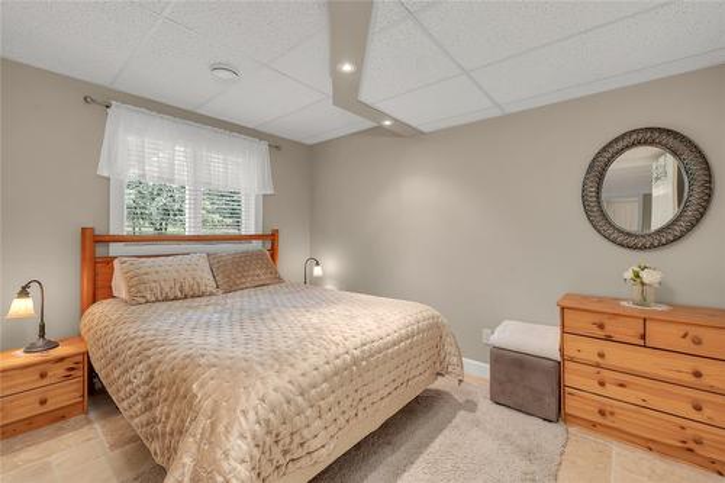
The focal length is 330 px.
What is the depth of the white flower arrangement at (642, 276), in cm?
210.7
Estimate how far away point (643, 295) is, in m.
2.135
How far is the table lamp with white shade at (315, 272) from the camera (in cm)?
406.2
